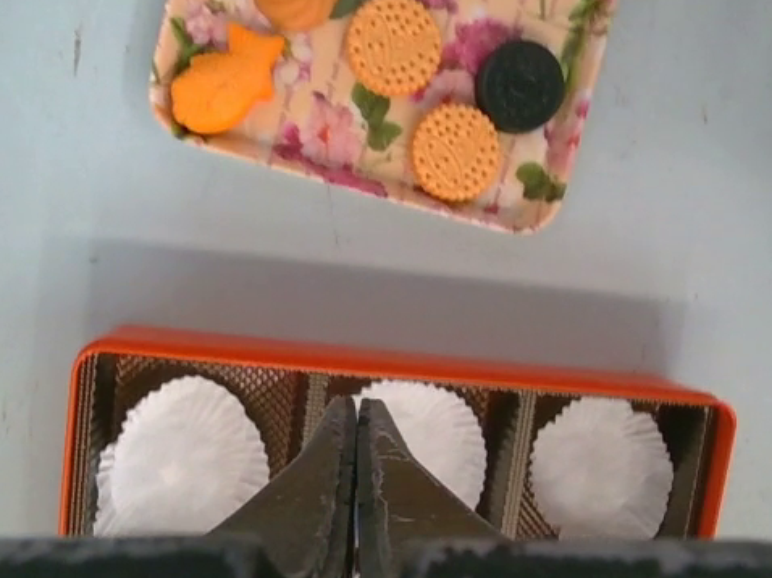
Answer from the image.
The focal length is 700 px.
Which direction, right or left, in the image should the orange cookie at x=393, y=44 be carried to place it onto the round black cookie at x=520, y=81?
Right.
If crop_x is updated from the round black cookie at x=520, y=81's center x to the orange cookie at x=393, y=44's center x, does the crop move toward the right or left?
Left.
